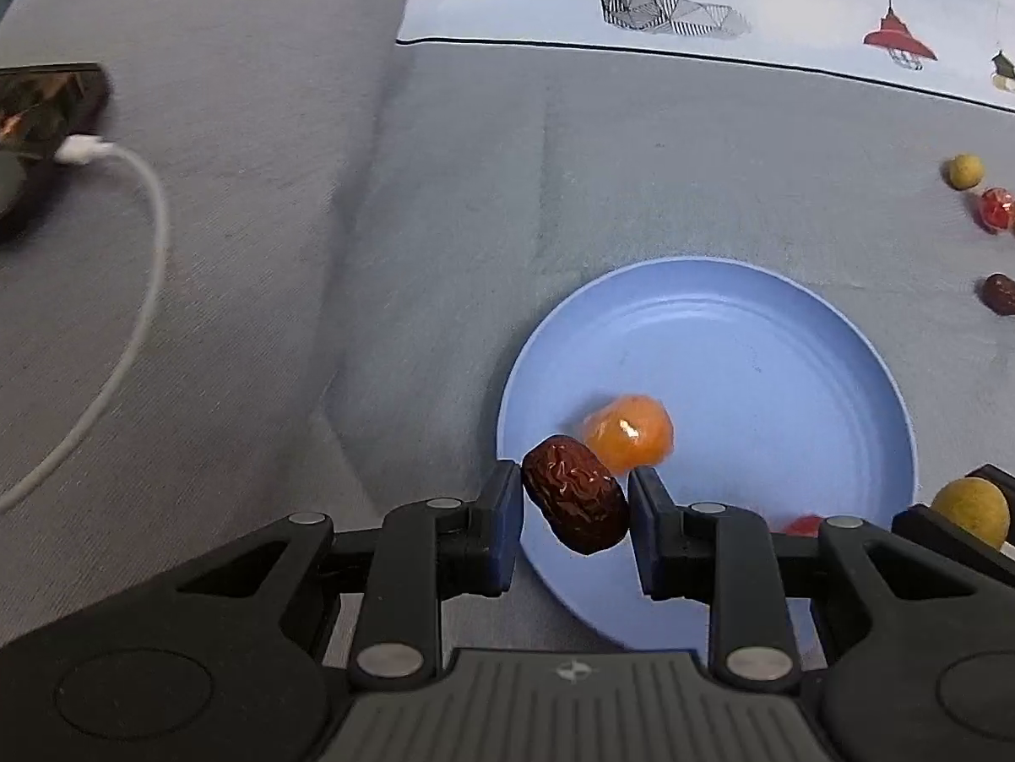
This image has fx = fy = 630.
The gripper is over the wrinkled red date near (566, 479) and must go to the yellow-green fruit near (969, 502). Which way across the image should it move, left or right?
right
If this photo were printed on thin paper and viewed through the back against a light, would the wrinkled red date appear to the left or right of the yellow-green fruit near (969, 502)?
right
The blue plate near (787, 410) would end up on which side, right or left, if the picture were turned through 180°?
left
